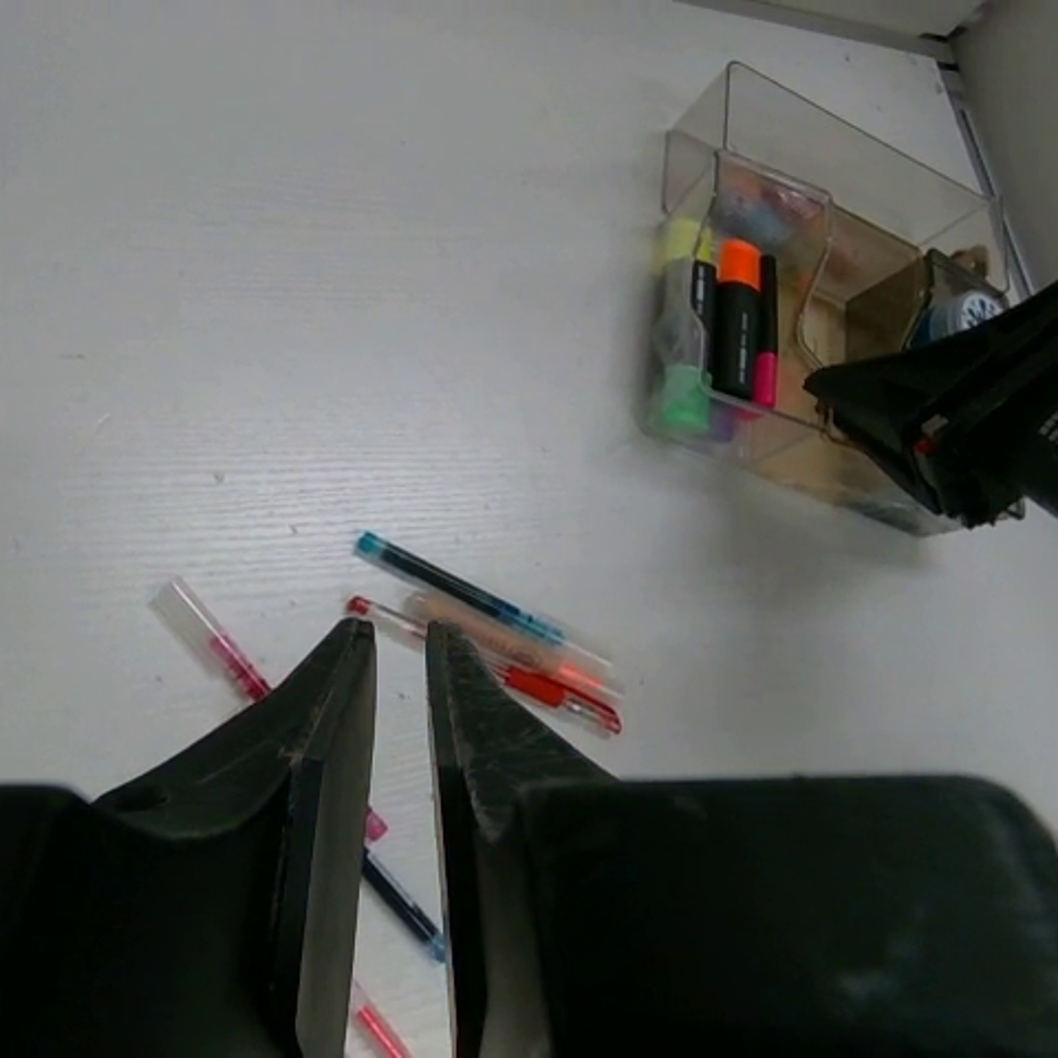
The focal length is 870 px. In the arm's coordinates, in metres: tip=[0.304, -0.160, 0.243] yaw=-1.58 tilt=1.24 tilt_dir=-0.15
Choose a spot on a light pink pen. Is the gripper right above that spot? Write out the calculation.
Light pink pen: at (177, 605)
Going straight down, the gripper lands at: (207, 746)
Error right in the image ~ -0.018 m
Error up in the image ~ 0.058 m
Image right, in the arm's axes = (cos(yaw), sin(yaw)) = (cos(-1.58), sin(-1.58)) = (-0.009, -1.000)
Image up, in the arm's axes = (-sin(yaw), cos(yaw)) = (1.000, -0.009)
Move = error right * image right + error up * image up = -0.018 * (-0.009, -1.000) + 0.058 * (1.000, -0.009) = (0.058, 0.017) m
Target = tip + move = (0.304, -0.160) + (0.058, 0.017) = (0.362, -0.143) m
Distance to move = sqrt(0.058**2 + 0.017**2) = 0.060 m
Lined up (within 0.02 m)? 0.060 >= 0.02, so no
